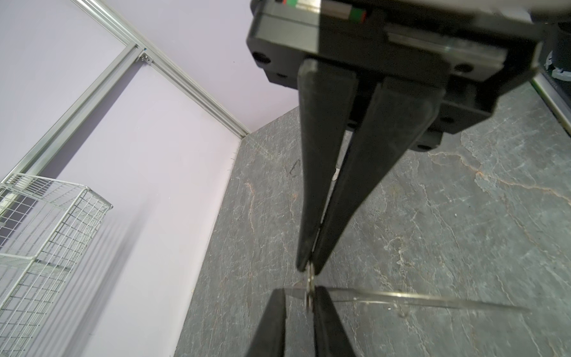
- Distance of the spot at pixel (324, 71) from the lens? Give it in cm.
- Maybe 6.9cm.
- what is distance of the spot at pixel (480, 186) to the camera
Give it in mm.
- The depth is 265mm.
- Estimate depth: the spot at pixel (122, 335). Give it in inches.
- It's 19.1in away.
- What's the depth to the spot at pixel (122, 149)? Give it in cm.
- Roughly 57.0cm from the viewpoint.
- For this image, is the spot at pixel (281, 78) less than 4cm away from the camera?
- nope
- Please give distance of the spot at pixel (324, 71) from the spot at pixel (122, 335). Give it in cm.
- My estimate is 65.6cm.
